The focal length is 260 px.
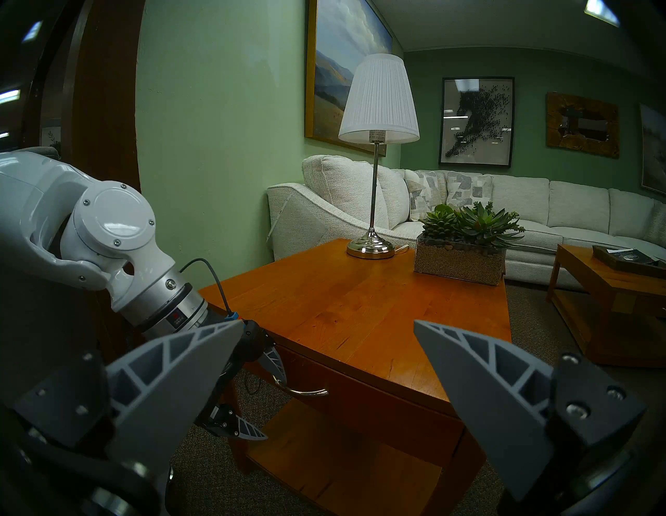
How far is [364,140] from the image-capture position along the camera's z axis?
73.0 centimetres

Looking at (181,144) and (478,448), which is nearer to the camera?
(478,448)

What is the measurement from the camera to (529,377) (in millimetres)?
57

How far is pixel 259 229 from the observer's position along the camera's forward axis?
1.16 meters

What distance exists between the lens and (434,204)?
2.28 meters

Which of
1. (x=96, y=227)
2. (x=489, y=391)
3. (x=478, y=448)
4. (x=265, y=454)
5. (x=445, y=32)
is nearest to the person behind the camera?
(x=489, y=391)

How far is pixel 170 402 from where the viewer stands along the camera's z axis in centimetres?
6.3

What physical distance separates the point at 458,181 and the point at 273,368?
8.659 ft

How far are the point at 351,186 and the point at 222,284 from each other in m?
0.78

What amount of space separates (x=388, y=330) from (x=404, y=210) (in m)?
1.77

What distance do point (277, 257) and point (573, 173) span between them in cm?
326.2

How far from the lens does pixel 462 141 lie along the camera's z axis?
277.8 centimetres

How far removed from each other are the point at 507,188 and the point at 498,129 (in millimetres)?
791

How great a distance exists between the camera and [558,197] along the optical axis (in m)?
2.14

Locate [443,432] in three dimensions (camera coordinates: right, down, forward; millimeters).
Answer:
(133, 205, 264)

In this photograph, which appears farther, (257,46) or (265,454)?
(257,46)

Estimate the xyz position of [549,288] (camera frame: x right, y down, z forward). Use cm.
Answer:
(167.7, 24.9, 168.7)

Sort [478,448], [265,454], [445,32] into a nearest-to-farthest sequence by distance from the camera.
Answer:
[478,448]
[265,454]
[445,32]

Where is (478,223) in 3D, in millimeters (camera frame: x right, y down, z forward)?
(340, -74, 551)

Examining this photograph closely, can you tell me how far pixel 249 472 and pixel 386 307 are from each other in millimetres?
696

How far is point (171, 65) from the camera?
2.226 feet

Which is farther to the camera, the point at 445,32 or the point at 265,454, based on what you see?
the point at 445,32

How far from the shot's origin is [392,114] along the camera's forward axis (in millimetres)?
597
